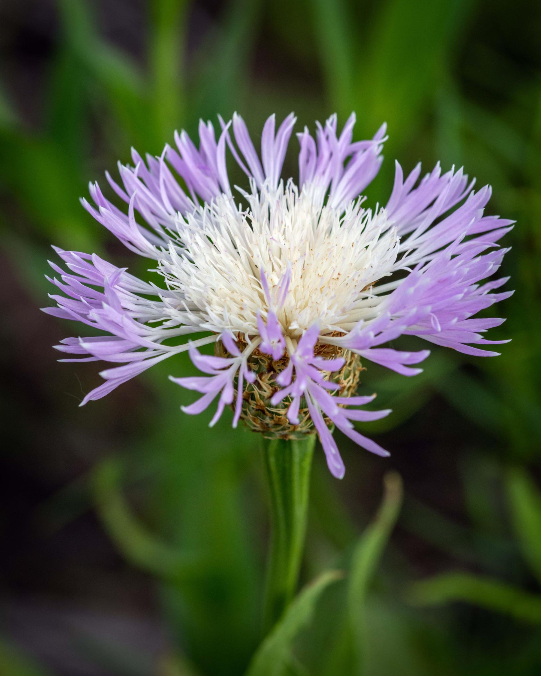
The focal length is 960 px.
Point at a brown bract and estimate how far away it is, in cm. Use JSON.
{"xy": [268, 387], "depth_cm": 15.4}
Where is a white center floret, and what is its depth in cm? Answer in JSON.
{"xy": [276, 249], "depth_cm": 16.7}
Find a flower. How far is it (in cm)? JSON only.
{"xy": [285, 276], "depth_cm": 15.1}
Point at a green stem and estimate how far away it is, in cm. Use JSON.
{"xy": [286, 519], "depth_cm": 16.4}
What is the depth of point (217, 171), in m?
0.182
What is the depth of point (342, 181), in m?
0.183
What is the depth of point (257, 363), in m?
0.156
